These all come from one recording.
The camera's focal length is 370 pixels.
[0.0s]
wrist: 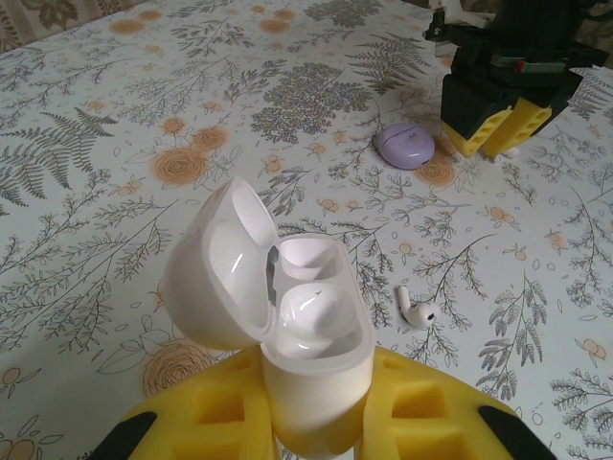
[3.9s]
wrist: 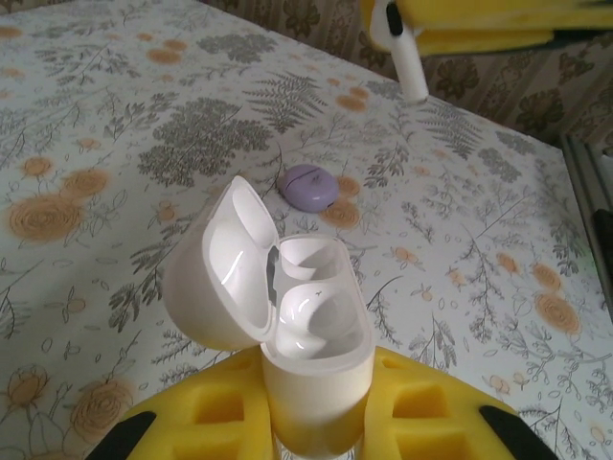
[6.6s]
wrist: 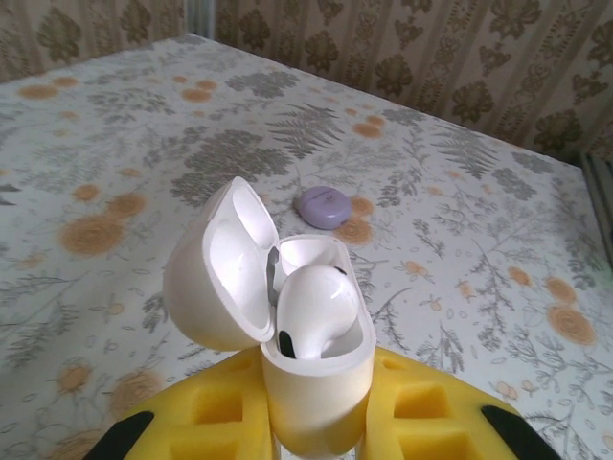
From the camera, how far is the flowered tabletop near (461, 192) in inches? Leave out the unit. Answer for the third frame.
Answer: 17.3
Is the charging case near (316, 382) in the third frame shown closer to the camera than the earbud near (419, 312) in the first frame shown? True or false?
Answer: True
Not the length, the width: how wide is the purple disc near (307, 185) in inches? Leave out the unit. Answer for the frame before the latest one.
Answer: 1.9
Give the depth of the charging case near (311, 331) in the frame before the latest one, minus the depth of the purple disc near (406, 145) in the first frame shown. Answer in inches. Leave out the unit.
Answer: -9.8
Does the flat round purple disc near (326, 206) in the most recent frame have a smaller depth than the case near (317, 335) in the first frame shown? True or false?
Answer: False
